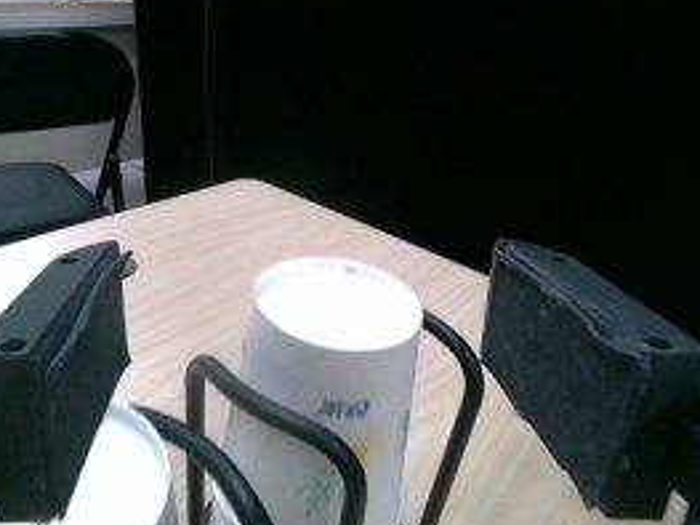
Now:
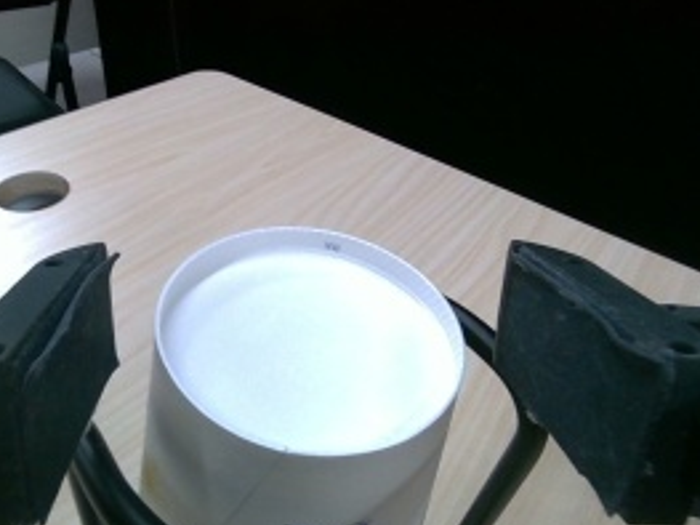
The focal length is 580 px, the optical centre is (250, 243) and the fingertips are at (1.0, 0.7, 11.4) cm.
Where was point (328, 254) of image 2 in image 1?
[347, 275]
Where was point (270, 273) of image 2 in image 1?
[301, 283]
